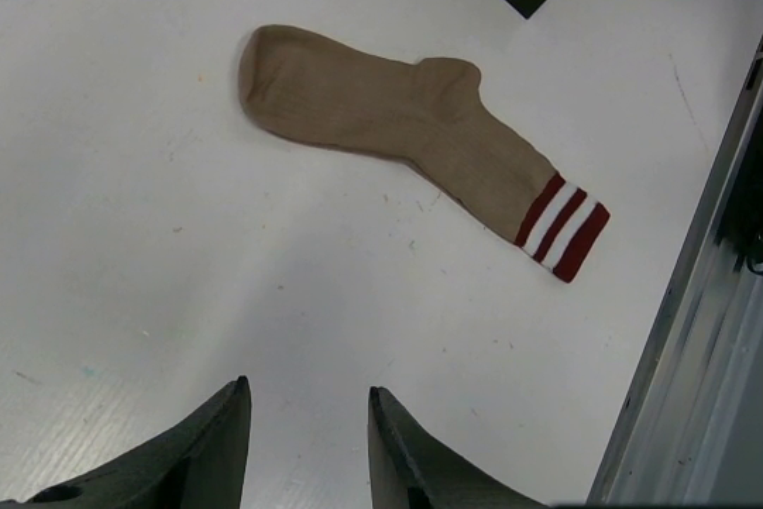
Quick check: how far is the cuff at pixel 563,223 from the tan-brown ribbed fabric sock at pixel 319,92? Report lengths in cm. No need to be exact. Return JSON. -> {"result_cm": 21}
Estimate the cuff at pixel 563,223's real width, not how big it looks in the image. Report lengths in cm. No need to be exact. Return JSON. -> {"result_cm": 6}
How far from the camera would you say the tan-brown ribbed fabric sock at pixel 319,92 is? Report lengths in cm. No need to be exact. Return JSON. -> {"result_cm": 39}
